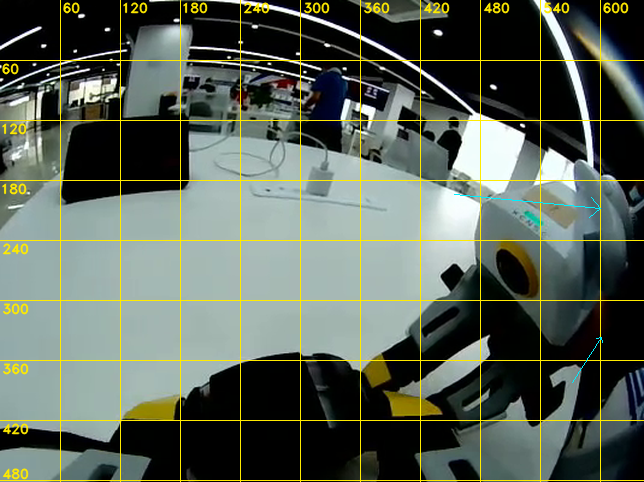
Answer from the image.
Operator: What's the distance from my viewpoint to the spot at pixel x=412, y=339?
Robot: 0.148 meters
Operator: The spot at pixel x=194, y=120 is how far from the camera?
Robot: 2.417 meters
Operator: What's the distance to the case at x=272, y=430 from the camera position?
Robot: 0.060 meters
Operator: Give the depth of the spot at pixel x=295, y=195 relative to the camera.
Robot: 0.461 meters
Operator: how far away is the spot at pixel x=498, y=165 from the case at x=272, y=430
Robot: 6.190 meters
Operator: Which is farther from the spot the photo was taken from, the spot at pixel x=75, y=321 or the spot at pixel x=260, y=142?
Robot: the spot at pixel x=260, y=142
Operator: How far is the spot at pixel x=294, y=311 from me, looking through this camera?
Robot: 0.217 meters
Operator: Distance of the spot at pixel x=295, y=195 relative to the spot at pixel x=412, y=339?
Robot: 0.361 meters
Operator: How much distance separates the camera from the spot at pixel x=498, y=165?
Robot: 4.477 meters
